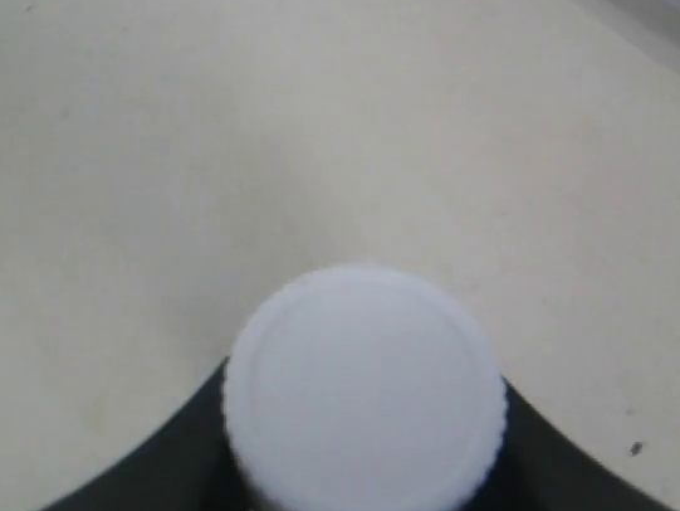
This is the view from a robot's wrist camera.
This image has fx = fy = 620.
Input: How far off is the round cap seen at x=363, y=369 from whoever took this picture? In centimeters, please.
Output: 7.4 centimeters.
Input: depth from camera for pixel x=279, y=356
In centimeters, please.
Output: 7.5 centimeters.
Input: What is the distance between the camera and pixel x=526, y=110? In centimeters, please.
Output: 19.0 centimeters.
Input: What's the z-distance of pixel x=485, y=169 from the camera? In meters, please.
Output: 0.181 meters.
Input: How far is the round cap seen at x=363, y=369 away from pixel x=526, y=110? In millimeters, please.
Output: 142 millimeters.
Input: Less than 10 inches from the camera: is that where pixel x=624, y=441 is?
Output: Yes.
